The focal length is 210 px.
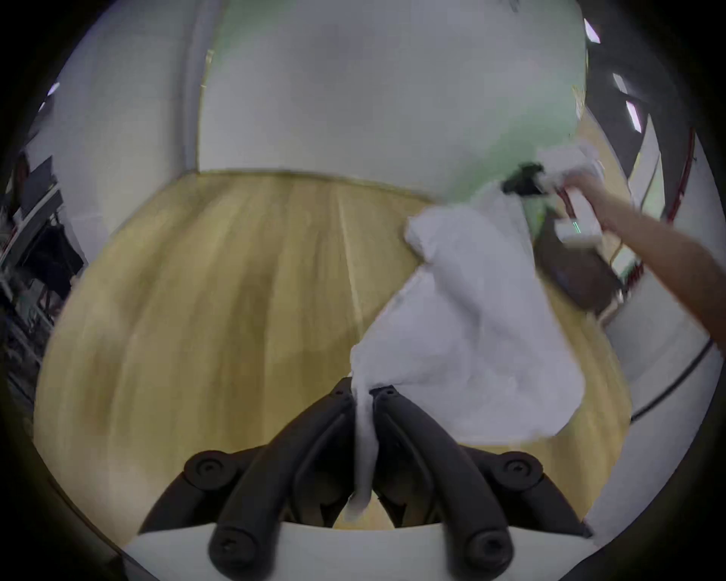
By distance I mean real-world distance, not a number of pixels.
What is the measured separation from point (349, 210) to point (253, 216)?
0.17 metres

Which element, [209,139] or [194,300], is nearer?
[194,300]

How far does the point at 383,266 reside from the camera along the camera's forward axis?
0.945 ft

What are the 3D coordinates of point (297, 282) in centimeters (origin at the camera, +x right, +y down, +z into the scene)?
(-7.2, -1.0, 22.8)

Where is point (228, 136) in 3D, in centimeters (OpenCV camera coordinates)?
(-28.4, -32.7, 31.8)

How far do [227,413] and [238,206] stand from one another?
316mm

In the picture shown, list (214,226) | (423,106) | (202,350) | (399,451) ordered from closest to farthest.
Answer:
(399,451), (202,350), (214,226), (423,106)

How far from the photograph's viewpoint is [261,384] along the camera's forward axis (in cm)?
14.8

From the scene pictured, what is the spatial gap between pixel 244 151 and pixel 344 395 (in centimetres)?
51.3

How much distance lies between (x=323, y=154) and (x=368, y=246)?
0.30m

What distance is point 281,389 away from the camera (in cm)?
15.1

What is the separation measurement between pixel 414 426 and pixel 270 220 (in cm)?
32.0

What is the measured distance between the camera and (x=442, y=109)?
0.38 m

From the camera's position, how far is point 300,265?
24.7 centimetres

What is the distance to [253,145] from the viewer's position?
36.3cm

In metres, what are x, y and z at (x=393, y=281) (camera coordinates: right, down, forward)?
(0.038, -0.013, 0.272)

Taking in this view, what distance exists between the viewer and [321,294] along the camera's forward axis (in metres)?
0.23

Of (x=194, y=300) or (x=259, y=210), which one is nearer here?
(x=194, y=300)

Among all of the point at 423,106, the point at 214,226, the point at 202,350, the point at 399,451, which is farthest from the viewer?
the point at 423,106

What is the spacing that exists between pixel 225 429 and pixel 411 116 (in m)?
0.63

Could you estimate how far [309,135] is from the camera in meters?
0.40

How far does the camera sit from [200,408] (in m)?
0.12
